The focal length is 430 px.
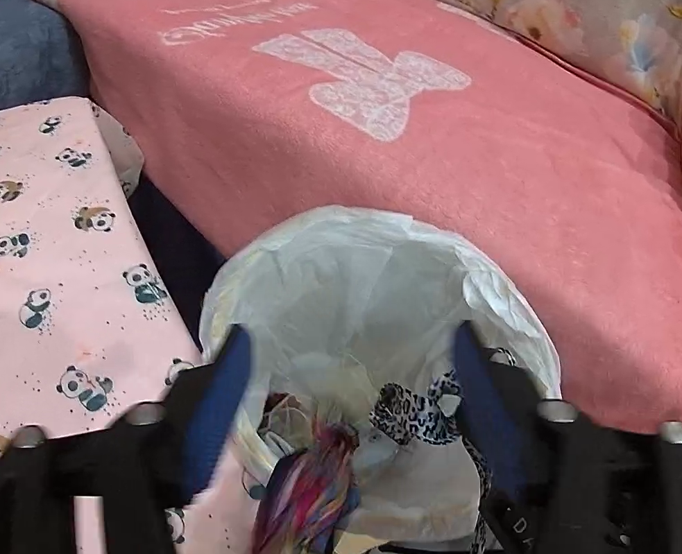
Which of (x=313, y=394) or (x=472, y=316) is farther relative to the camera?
(x=313, y=394)

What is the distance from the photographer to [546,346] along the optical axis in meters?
0.30

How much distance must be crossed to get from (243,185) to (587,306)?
37.3 cm

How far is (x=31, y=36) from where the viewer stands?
486 millimetres

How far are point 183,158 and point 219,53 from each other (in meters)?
0.14

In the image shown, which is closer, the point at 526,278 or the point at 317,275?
the point at 526,278

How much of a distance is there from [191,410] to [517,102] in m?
0.60

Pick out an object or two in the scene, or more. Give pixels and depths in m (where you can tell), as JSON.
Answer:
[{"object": "pink-blanketed sofa", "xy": [418, 156], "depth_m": 0.391}, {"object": "multicolour scrap", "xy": [311, 489]}]

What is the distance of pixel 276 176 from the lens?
1.385 ft

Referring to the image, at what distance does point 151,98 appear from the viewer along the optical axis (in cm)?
47.2

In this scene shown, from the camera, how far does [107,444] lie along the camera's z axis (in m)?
0.07

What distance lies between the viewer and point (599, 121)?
23.04 inches

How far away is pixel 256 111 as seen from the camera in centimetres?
39.5

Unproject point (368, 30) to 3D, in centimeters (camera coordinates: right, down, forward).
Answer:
(4.2, -37.7, 57.6)

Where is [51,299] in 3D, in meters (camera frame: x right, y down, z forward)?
(-0.201, 0.023, 0.249)

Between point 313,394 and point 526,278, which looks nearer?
point 526,278

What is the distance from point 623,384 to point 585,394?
42mm

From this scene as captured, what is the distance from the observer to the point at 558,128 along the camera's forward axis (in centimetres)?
52.3
